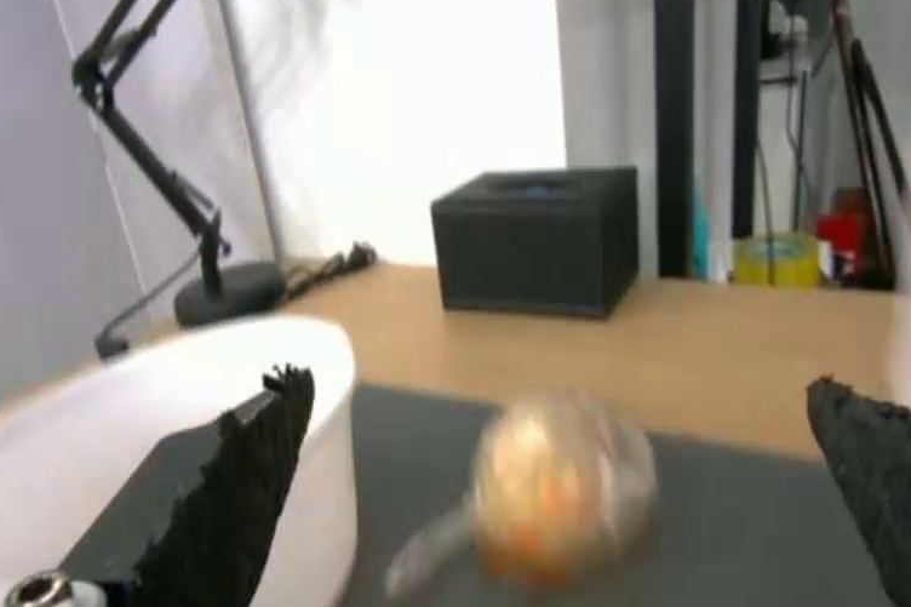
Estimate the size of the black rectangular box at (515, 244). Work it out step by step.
Real span ≈ 22.5 cm
Edge pixels: (436, 246), (637, 241)
Span in the image = √((637 - 436)² + (246 - 241)²) = 201 px
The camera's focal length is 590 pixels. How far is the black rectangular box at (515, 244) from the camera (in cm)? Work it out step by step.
Depth = focal length · real span / span in the image = 590 · 22.5 / 201 = 66.0 cm
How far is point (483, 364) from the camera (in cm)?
57.3
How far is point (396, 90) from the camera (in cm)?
78.9
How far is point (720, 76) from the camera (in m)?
1.264
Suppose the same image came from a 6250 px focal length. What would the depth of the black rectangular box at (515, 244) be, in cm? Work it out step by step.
Depth = focal length · real span / span in the image = 6250 · 22.5 / 201 = 699.6 cm
